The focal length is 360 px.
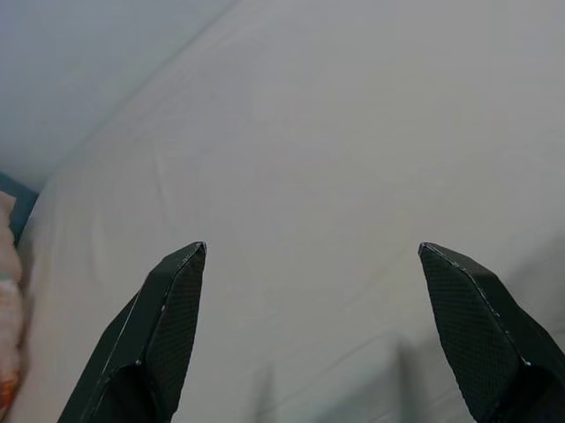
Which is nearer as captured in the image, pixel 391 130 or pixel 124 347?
pixel 124 347

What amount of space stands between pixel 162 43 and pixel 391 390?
881 mm

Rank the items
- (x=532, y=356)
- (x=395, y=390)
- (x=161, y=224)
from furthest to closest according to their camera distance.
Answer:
(x=161, y=224)
(x=395, y=390)
(x=532, y=356)

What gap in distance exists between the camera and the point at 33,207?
32.25 inches

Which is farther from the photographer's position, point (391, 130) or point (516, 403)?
point (391, 130)

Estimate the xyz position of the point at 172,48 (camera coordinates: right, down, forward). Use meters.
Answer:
(-0.263, -0.372, 0.852)

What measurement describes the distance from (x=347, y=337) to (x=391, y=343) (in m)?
0.024

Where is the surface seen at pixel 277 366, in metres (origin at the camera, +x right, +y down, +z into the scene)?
(-0.003, 0.095, 0.211)

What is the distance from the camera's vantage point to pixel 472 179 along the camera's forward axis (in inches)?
7.87

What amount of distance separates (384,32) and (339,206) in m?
0.210

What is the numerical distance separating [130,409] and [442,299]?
79 mm

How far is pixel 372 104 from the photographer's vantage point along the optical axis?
291mm

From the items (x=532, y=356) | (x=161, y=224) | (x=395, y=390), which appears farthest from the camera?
(x=161, y=224)

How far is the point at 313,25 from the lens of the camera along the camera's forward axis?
0.473 metres

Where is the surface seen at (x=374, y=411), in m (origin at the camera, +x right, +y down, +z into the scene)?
(0.047, 0.106, 0.183)

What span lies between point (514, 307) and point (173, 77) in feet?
2.585

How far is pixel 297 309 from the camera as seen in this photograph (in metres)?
0.223

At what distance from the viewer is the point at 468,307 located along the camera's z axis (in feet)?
0.271

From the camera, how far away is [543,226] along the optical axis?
6.68 inches

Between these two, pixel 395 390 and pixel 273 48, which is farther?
pixel 273 48

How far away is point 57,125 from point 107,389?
3.171ft

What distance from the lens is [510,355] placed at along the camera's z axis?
6.8cm

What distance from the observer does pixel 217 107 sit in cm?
50.3
